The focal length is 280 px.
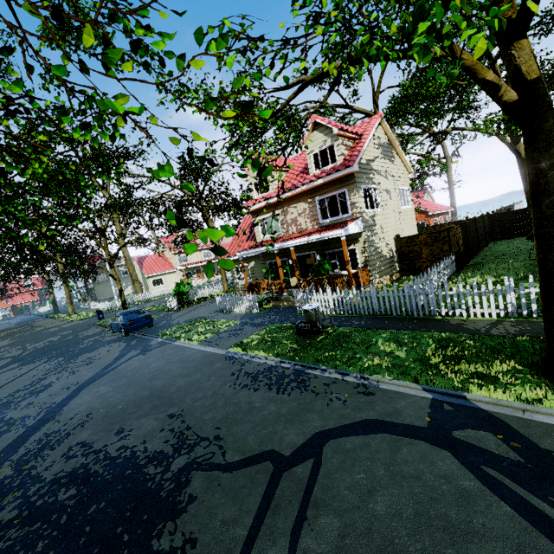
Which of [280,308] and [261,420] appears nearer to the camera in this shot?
[261,420]

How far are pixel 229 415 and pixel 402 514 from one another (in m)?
3.82

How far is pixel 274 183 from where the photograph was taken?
57.7 feet

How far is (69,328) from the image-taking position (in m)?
26.5

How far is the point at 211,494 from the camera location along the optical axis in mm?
4148

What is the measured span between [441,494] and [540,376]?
343 cm

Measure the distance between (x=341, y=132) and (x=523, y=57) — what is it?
9.65m

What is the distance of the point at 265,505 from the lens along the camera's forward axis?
12.5 ft

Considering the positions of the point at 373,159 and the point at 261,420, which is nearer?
the point at 261,420

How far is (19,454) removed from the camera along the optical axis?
6.38 m

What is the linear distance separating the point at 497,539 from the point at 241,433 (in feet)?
13.0

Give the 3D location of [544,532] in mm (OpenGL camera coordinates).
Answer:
(2749, -2624, -2842)

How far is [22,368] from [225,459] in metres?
16.0

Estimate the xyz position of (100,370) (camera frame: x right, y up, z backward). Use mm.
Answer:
(-7184, -3830, -11297)

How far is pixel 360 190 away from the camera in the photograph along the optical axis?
554 inches

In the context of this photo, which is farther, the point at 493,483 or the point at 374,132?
the point at 374,132

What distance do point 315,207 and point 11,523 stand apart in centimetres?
1518

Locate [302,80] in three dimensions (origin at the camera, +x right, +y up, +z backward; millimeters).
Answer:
(688, 5281, -7461)

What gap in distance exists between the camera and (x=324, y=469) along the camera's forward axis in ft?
13.7

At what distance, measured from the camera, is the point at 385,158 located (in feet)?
54.7

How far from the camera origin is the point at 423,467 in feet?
12.7

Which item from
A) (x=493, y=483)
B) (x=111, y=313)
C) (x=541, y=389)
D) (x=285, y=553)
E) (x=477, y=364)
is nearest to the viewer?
(x=285, y=553)

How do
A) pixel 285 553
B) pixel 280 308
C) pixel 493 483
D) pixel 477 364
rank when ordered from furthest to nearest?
pixel 280 308, pixel 477 364, pixel 493 483, pixel 285 553
